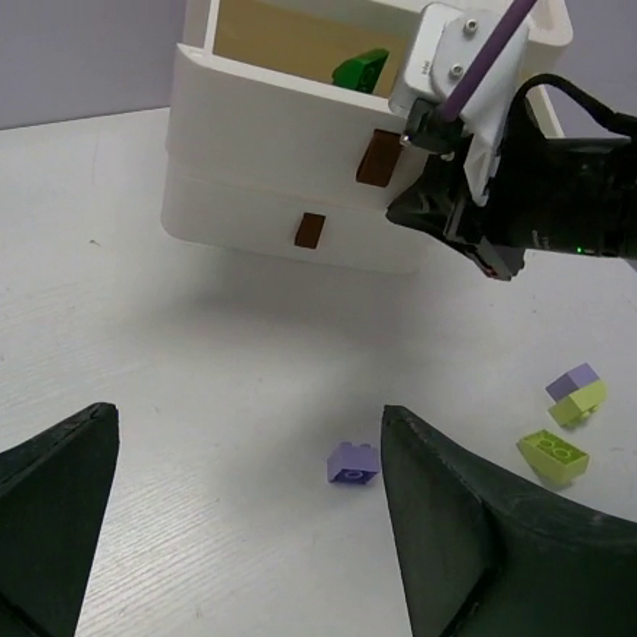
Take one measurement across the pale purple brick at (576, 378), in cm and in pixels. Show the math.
Actual size ≈ 4.6 cm
Edge pixels: (548, 394), (593, 370)
Size in pixels = sqrt((593 - 548)^2 + (394 - 370)^2) = 51 px
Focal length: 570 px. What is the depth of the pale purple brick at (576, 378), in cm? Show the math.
Depth = focal length * actual size / size in pixels = 570 * 4.6 / 51 = 51.4 cm
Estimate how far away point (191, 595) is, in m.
0.380
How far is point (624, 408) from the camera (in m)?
0.563
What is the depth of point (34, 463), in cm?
10.0
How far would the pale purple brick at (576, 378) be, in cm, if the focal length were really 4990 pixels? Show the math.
Depth = focal length * actual size / size in pixels = 4990 * 4.6 / 51 = 450.1 cm
